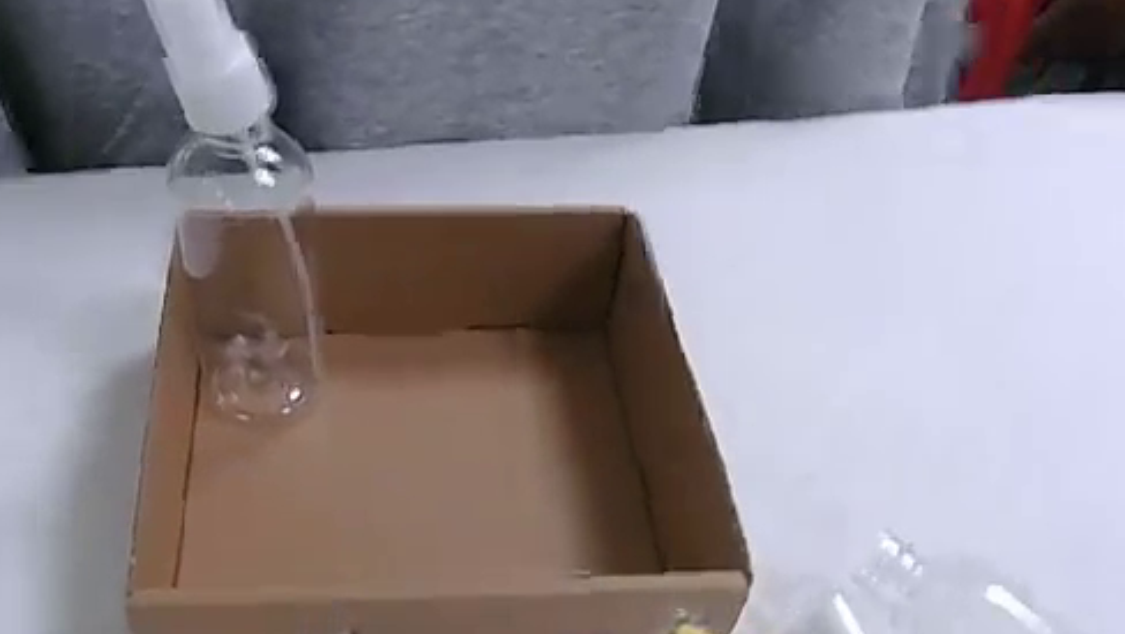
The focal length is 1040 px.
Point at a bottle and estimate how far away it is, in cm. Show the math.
Position in the image: (240, 169)
Edges: (171, 189), (310, 167)
Apparent span = √((310 − 171)² + (189 − 167)²) = 141 px
Physical span ≈ 4.1 cm
Distance from the camera = focal length × physical span ÷ apparent span = 1040 × 4.1 ÷ 141 = 30.2 cm
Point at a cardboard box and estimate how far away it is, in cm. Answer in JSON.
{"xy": [496, 499], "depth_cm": 33.6}
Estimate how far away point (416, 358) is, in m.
0.38
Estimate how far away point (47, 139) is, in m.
0.44
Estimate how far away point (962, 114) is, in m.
0.54
